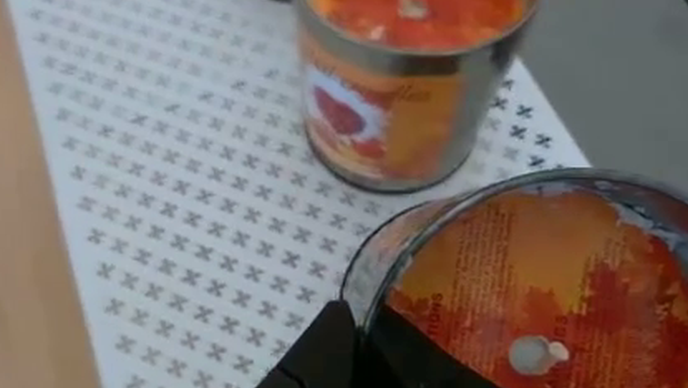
The distance between the lens and the point at <657, 53> is 547 mm.
The distance between the lens and the point at <266, 199> is 223 mm.
The distance between the lens and the point at <319, 247> is 214 mm.
